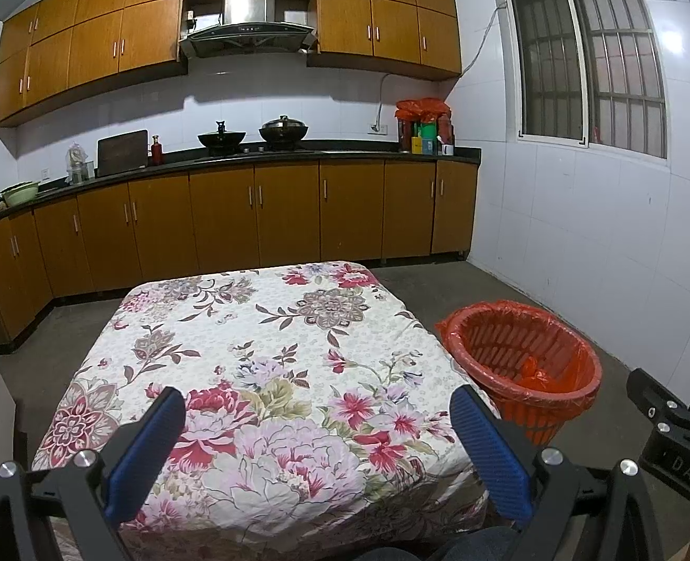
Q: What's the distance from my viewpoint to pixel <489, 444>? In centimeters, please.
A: Maybe 8.2 centimeters.
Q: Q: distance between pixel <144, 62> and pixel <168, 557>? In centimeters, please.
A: That's roughly 229.3 centimeters.
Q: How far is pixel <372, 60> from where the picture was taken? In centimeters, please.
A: Close to 189.1 centimeters.
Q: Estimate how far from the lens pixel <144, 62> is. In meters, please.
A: 1.368 meters, roughly.
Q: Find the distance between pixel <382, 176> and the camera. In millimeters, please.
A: Estimated at 1937 millimeters.
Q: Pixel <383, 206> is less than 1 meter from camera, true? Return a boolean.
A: false
